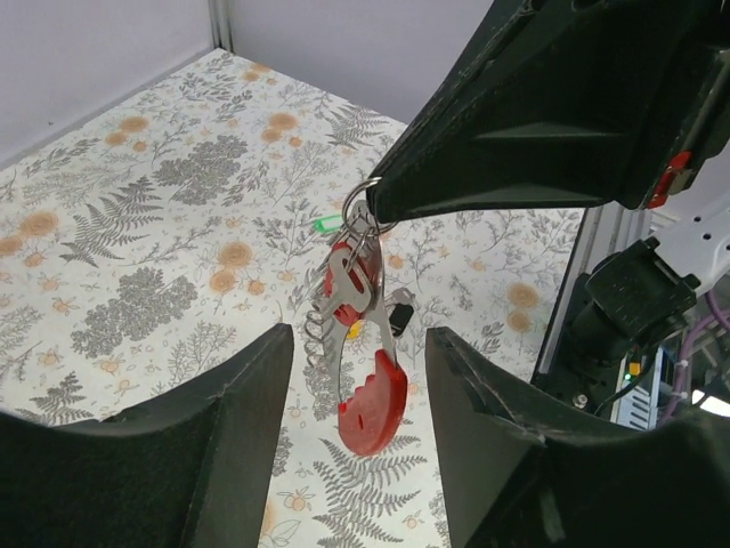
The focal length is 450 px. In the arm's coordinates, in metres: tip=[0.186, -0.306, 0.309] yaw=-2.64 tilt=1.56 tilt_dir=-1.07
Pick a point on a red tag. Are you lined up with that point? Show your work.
Red tag: pixel (368, 419)
Where the gripper would land if it went straight down: (317, 520)
Gap right in the image ≈ 0.011 m
Gap up in the image ≈ -0.009 m (measured in the arm's xy plane; from this camera angle, the point appears above the landing spot)
Image right, in the arm's axes = (cos(yaw), sin(yaw)) = (cos(-2.64), sin(-2.64)) = (-0.877, -0.481)
Image up, in the arm's axes = (-sin(yaw), cos(yaw)) = (0.481, -0.877)
Move = gap right · image right + gap up · image up = 0.011 · (-0.877, -0.481) + (-0.009) · (0.481, -0.877) = (-0.014, 0.003) m
Goal = tip + move = (0.186, -0.306) + (-0.014, 0.003) = (0.172, -0.303) m
Distance to move = √((-0.014)² + 0.003²) = 0.014 m
Lined up (within 0.02 m)? 0.014 < 0.02, so yes
